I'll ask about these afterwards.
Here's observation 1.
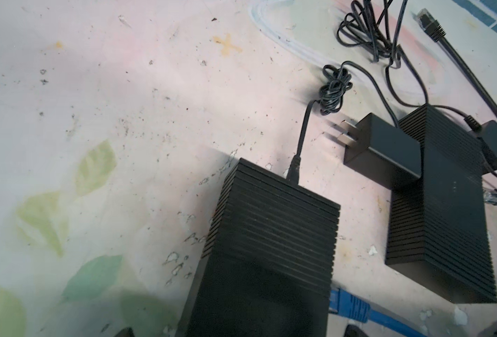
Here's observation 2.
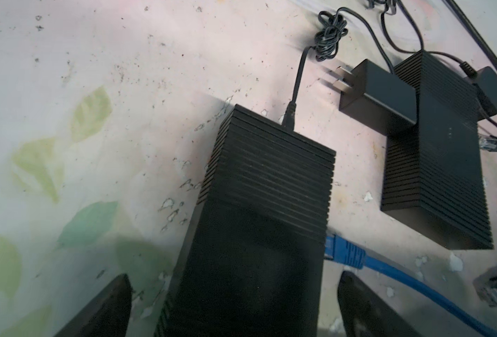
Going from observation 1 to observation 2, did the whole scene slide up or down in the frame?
Up.

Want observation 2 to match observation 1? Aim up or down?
Up.

